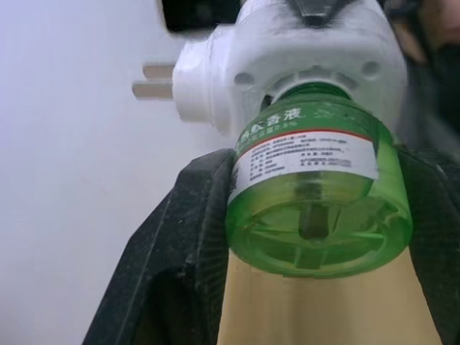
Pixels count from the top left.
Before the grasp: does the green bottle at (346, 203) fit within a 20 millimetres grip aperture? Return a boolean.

false

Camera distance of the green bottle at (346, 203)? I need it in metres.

Roughly 0.071 metres from the viewpoint.

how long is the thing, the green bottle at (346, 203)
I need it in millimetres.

Probably 49 millimetres.

